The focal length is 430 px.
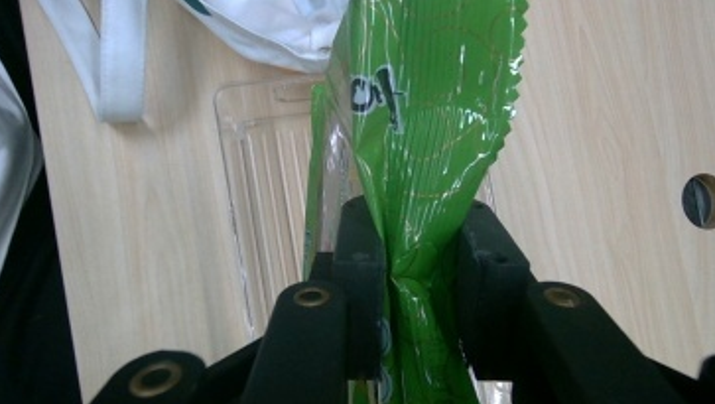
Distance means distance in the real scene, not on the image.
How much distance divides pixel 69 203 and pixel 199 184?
8.8 centimetres

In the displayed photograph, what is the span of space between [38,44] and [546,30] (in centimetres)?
38.8

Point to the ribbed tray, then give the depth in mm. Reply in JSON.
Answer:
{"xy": [262, 182], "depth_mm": 317}

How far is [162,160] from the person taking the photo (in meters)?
0.31

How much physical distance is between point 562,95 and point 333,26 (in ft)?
0.69

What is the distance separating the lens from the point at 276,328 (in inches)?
2.53

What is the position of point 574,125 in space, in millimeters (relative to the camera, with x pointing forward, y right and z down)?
(350, 182, -64)

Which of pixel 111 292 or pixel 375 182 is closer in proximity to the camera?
pixel 375 182

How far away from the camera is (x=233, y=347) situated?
1.004ft

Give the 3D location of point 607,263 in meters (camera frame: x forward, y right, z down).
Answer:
(0.346, 0.208, 0.051)

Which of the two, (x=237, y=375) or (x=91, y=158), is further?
(x=91, y=158)

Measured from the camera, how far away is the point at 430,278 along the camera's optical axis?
89 mm

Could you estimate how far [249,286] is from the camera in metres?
0.31

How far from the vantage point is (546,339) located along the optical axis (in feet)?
0.20

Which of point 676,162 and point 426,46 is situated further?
point 676,162

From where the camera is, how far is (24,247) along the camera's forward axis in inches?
14.51

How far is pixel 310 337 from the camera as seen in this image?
0.06 meters

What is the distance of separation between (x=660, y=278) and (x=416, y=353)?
368 millimetres
